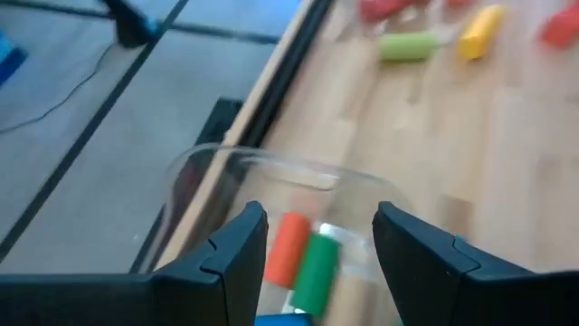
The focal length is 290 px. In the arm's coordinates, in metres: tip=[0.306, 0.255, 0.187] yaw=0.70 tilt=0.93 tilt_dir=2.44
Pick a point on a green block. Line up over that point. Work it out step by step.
Green block: at (317, 265)
Going straight down, the gripper lands at: (346, 286)
Offset right in the image ≈ -0.022 m
Offset up in the image ≈ 0.016 m
Image right, in the arm's axes = (cos(yaw), sin(yaw)) = (cos(0.70), sin(0.70)) = (0.765, 0.644)
Image up, in the arm's axes = (-sin(yaw), cos(yaw)) = (-0.644, 0.765)
Move = offset right × image right + offset up × image up = -0.022 × (0.765, 0.644) + 0.016 × (-0.644, 0.765) = (-0.027, -0.002) m
Goal = tip + move = (0.306, 0.255) + (-0.027, -0.002) = (0.279, 0.253) m
Distance to move = √((-0.027)² + (-0.002)²) = 0.027 m
Lined up to begin with (within 0.02 m)? 0.027 ≥ 0.02, so no
